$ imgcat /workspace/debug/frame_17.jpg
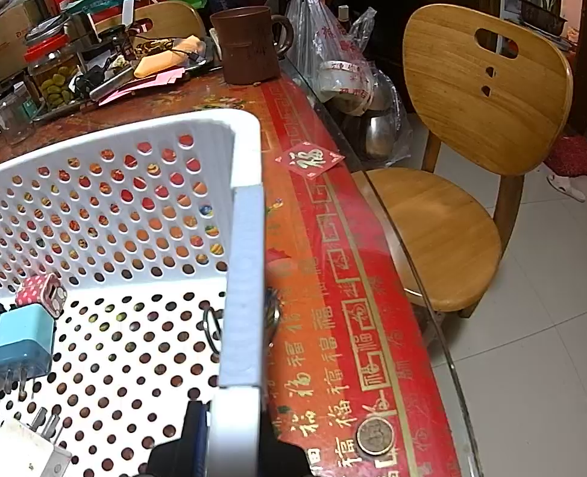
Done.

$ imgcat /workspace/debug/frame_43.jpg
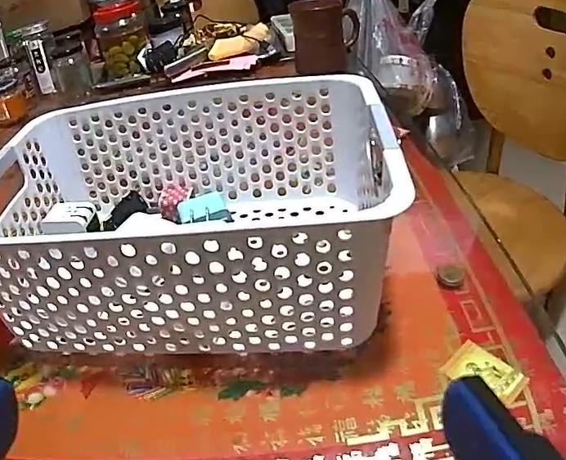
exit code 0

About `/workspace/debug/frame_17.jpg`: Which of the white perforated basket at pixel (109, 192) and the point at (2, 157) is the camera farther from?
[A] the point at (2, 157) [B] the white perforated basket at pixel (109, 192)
A
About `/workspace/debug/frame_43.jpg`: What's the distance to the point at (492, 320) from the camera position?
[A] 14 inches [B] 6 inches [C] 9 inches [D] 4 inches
A
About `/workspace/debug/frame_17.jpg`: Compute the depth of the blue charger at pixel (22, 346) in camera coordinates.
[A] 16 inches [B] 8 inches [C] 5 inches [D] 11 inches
B
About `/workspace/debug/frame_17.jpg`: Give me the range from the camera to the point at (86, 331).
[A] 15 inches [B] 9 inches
B
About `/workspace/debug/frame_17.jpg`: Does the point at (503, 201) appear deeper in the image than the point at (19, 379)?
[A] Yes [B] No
A
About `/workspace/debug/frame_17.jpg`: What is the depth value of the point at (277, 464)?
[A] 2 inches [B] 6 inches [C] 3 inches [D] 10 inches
C
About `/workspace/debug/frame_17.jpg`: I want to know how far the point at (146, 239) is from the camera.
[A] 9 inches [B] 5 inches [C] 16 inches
A
